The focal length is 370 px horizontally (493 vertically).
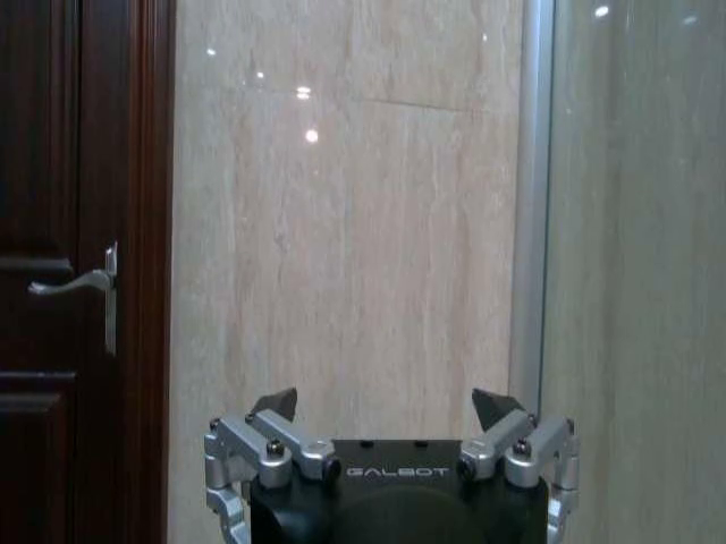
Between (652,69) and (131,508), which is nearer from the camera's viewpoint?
(131,508)

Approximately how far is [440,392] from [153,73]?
1.779 feet

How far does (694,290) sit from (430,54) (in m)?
0.534

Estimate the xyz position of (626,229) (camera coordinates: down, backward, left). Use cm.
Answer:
(-5.7, -59.5, -42.4)

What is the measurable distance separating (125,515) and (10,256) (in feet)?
1.239

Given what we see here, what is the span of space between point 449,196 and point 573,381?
30.0 centimetres

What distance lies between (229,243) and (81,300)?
0.962ft

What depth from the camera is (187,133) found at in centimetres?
52.6

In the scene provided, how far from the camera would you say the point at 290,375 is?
1.796 ft

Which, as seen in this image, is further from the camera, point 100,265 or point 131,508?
point 100,265

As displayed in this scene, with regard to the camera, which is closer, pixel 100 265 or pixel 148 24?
pixel 148 24

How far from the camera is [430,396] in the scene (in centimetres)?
56.9

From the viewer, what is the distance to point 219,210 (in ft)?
1.748

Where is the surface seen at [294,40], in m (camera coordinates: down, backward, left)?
(-0.261, -0.540, 0.108)

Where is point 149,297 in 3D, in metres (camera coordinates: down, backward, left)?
(0.023, -0.506, 0.304)

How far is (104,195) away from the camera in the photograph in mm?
606

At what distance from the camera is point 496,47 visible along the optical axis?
1.878 feet

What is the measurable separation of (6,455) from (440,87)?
835 millimetres

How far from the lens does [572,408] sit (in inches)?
23.25

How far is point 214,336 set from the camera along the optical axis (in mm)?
535

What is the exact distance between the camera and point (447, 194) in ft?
1.861
